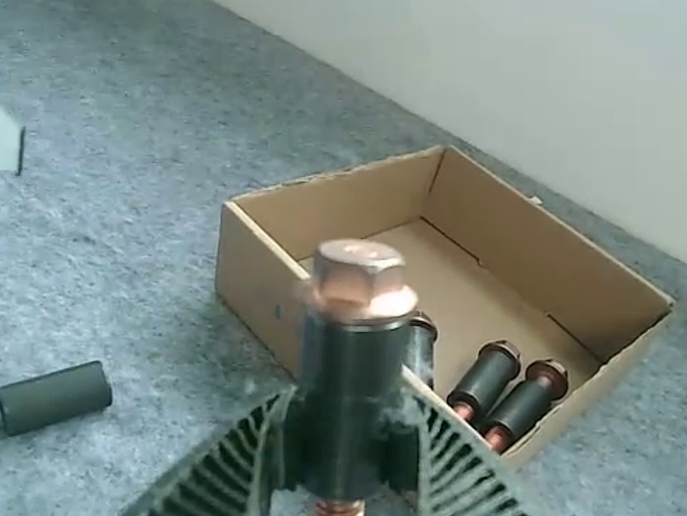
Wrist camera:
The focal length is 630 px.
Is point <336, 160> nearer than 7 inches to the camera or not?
no
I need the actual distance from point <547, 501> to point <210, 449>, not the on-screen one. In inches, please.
About 7.5 inches.
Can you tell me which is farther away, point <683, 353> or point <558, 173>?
Point <558, 173> is more distant.
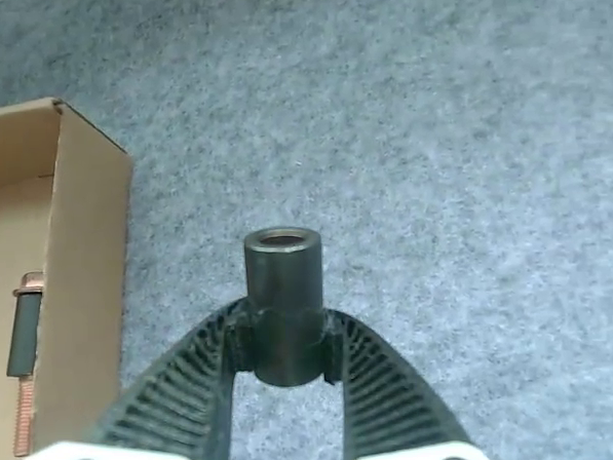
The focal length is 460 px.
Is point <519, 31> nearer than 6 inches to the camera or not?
no
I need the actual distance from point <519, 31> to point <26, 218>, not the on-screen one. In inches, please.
About 10.0 inches.
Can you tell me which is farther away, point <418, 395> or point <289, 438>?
Point <289, 438> is more distant.
